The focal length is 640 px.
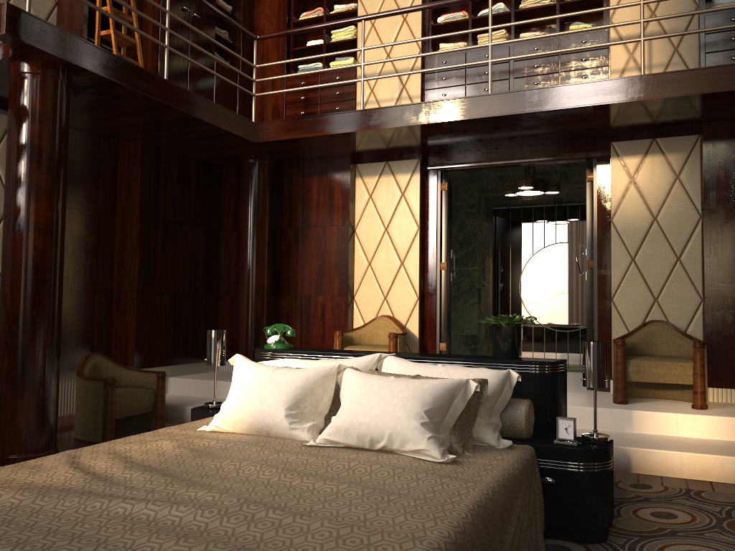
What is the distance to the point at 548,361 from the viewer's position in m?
2.75

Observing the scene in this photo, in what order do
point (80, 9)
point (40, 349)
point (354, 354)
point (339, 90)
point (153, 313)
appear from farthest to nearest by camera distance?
1. point (339, 90)
2. point (153, 313)
3. point (80, 9)
4. point (40, 349)
5. point (354, 354)

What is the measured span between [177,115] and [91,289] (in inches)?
60.4

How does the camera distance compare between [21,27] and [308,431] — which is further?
[21,27]

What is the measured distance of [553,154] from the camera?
504 cm

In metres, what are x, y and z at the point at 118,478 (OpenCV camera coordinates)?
(-0.71, 0.58, 1.82)

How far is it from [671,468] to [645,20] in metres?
2.73

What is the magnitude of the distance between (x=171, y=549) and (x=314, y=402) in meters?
1.14

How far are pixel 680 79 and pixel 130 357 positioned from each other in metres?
4.35

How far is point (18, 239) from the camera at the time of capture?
3405mm

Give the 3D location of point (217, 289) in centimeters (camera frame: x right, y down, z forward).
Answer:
(-141, 13, 595)

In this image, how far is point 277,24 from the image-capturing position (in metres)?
6.05

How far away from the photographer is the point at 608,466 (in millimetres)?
2411

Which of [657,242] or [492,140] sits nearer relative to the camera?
[657,242]

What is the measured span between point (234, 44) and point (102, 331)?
2.96 m

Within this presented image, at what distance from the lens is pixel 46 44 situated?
3.35m

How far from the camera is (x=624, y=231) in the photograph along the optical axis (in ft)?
15.3

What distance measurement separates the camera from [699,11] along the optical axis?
391 cm

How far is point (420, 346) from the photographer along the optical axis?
5.32 meters

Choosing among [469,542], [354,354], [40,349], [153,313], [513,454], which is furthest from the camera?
[153,313]

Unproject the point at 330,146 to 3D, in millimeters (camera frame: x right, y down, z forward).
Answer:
(-304, -1058, 5229)

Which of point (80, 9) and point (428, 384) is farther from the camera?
point (80, 9)

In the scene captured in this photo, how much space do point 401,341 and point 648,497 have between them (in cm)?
223
